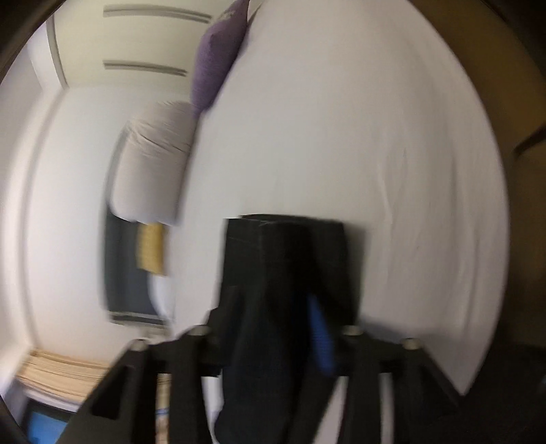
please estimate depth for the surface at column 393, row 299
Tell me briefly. From the lens, the surface at column 393, row 299 is about 12.1 centimeters away.
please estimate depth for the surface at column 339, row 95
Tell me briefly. From the lens, the surface at column 339, row 95 is about 17.7 centimeters away.
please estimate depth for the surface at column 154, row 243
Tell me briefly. From the lens, the surface at column 154, row 243 is about 129.4 centimeters away.
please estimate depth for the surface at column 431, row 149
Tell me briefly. From the lens, the surface at column 431, row 149 is about 10.4 centimeters away.
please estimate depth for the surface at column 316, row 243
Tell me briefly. From the lens, the surface at column 316, row 243 is about 15.4 centimeters away.
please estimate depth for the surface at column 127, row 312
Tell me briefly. From the lens, the surface at column 127, row 312 is about 158.6 centimeters away.
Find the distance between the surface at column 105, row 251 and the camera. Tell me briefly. The camera is separated from the surface at column 105, row 251 by 148.5 centimeters.
